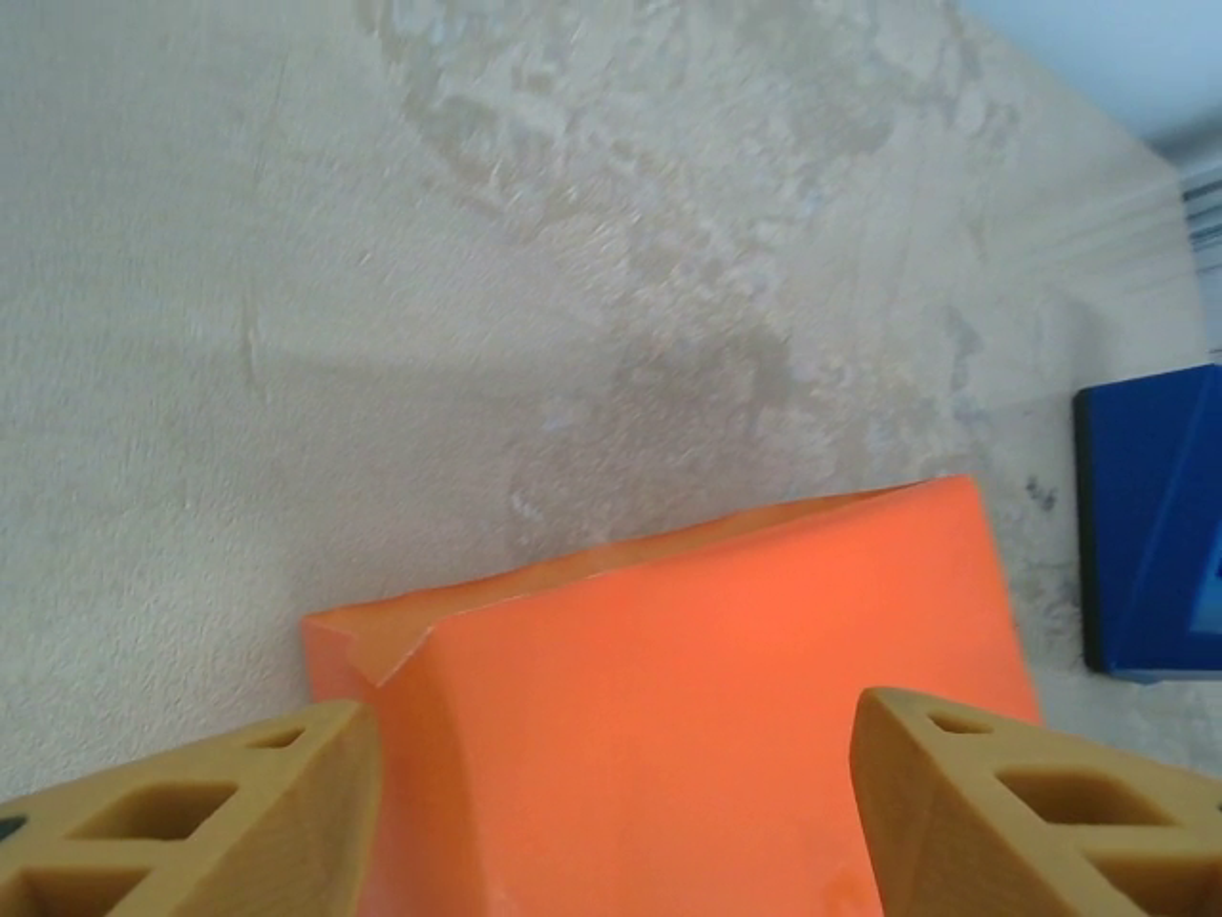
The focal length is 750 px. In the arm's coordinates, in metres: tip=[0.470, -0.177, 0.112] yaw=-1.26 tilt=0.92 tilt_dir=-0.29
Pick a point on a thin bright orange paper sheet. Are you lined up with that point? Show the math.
Thin bright orange paper sheet: pixel (617, 725)
Going straight down, the gripper lands at: (512, 711)
Offset right in the picture ≈ 0.019 m
Offset up in the picture ≈ -0.003 m
Picture right, in the arm's axes = (cos(yaw), sin(yaw)) = (cos(-1.26), sin(-1.26)) = (0.306, -0.952)
Picture up, in the arm's axes = (-sin(yaw), cos(yaw)) = (0.952, 0.306)
Move = offset right × picture right + offset up × picture up = 0.019 × (0.306, -0.952) + (-0.003) × (0.952, 0.306) = (0.003, -0.019) m
Goal = tip + move = (0.470, -0.177) + (0.003, -0.019) = (0.473, -0.196) m
Distance to move = √(0.003² + (-0.019)²) = 0.019 m
Lined up (within 0.02 m)? 0.019 < 0.02, so yes
